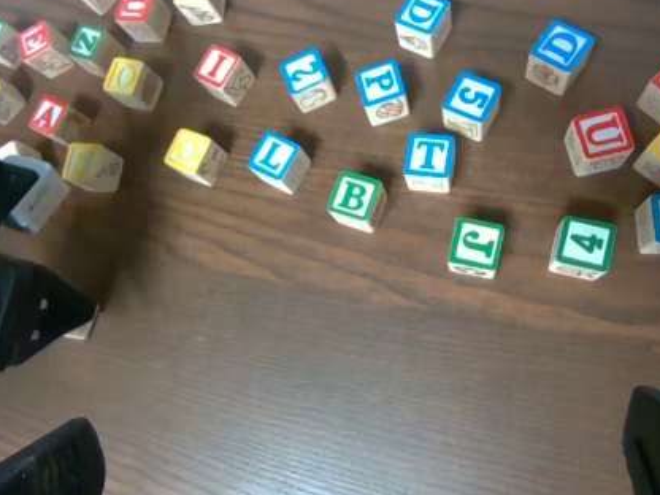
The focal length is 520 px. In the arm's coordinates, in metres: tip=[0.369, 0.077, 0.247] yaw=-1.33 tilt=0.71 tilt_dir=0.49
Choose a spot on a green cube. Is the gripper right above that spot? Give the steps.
Green cube: pixel (479, 235)
Where the gripper would land: (428, 409)
Offset right in the image ≈ 0.037 m
Offset up in the image ≈ 0.105 m
Image right, in the arm's axes = (cos(yaw), sin(yaw)) = (cos(-1.33), sin(-1.33)) = (0.238, -0.971)
Image up, in the arm's axes = (-sin(yaw), cos(yaw)) = (0.971, 0.238)
Move = offset right × image right + offset up × image up = 0.037 × (0.238, -0.971) + 0.105 × (0.971, 0.238) = (0.111, -0.011) m
New position = tip + move = (0.369, 0.077) + (0.111, -0.011) = (0.480, 0.066) m
Length of the move = √(0.111² + (-0.011)²) = 0.112 m
Lined up (within 0.02 m)? 0.112 ≥ 0.02, so no
